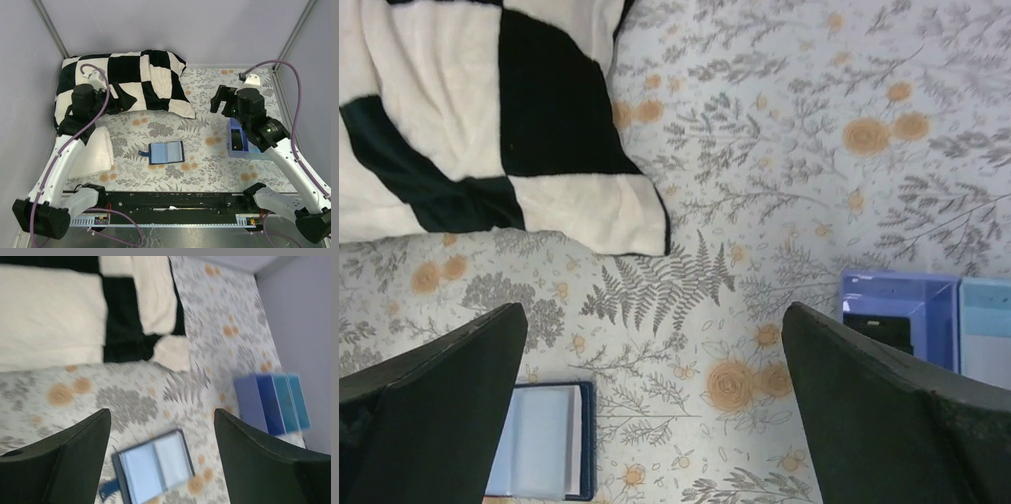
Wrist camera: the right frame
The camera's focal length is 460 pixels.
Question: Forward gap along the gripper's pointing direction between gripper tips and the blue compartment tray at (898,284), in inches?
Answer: 4.5 inches in the pointing direction.

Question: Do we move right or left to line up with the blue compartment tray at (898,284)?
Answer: That's right.

